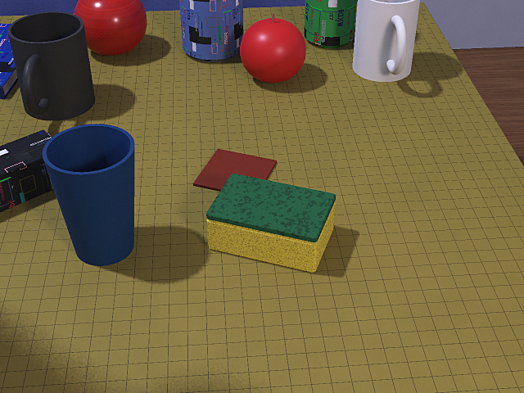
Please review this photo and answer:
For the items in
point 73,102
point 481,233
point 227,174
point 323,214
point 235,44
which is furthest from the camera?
point 235,44

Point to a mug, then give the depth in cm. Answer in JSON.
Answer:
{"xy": [385, 38], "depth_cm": 82.1}

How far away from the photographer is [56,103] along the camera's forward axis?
77.5 cm

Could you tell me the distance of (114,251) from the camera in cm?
60.6

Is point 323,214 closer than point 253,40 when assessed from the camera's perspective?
Yes

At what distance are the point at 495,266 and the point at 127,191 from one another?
0.296 metres

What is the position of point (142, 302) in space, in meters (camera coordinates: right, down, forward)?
(-0.090, 0.080, 0.580)

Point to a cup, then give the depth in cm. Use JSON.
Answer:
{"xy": [95, 193], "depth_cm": 56.0}

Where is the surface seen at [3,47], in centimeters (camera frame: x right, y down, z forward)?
(-29.8, -17.2, 88.6)

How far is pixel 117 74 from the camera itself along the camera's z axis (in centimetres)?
86.5

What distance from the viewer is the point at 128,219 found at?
0.599 meters

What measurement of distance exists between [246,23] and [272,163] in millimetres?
315

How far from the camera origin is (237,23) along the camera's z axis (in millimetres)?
871

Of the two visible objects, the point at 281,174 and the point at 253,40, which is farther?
the point at 253,40

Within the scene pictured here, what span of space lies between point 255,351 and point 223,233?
4.28 inches

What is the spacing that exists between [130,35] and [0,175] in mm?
282

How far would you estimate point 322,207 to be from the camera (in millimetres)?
611

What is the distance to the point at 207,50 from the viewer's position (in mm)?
874

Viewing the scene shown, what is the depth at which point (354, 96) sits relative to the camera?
82.7 centimetres
